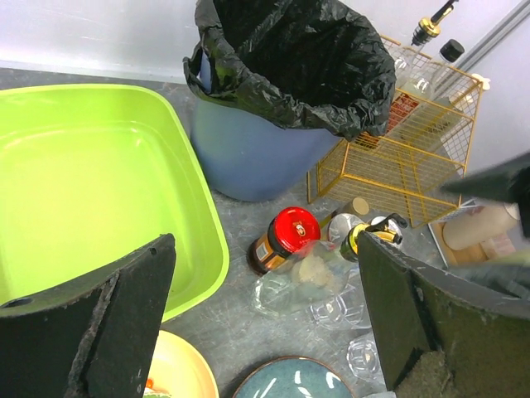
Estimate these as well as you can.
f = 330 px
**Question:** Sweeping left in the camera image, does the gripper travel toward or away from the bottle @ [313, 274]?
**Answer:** Away from

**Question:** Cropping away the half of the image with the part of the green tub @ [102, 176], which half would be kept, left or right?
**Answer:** Right

